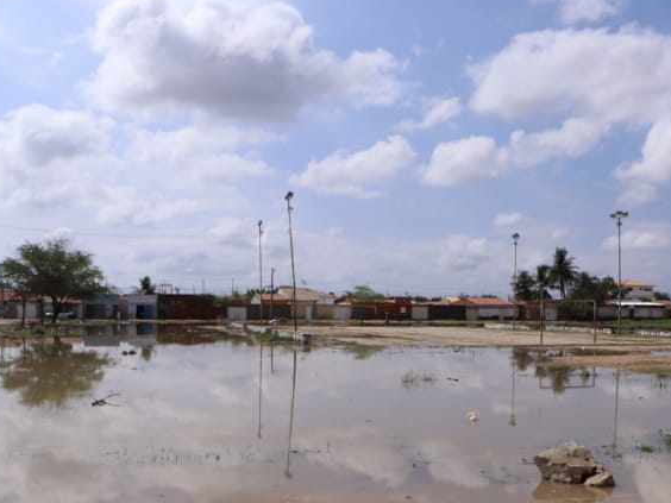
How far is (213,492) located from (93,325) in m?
62.5

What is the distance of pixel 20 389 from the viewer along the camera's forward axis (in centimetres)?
2188

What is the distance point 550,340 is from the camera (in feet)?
157

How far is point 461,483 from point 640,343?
3877 centimetres

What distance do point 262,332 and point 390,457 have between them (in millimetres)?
42008

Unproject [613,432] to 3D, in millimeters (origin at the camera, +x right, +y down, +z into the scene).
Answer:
(5850, 3819, 14841)

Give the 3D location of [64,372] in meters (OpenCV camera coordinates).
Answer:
(-9.58, 4.45, 26.73)

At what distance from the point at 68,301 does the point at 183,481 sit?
68.2 metres

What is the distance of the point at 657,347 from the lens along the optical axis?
40.8 metres

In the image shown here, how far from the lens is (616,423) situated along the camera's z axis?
15.9 metres

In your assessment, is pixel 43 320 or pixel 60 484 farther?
pixel 43 320

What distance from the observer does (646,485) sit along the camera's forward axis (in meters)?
10.5

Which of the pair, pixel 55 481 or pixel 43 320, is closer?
pixel 55 481

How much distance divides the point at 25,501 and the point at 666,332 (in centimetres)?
5636

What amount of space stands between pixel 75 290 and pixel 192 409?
177ft

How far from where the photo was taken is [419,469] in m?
11.6

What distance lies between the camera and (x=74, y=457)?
12.5 meters

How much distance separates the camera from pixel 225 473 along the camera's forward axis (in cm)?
1128

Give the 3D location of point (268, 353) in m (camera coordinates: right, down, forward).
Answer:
(-3.25, 5.20, 36.53)

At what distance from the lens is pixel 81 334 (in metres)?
52.5
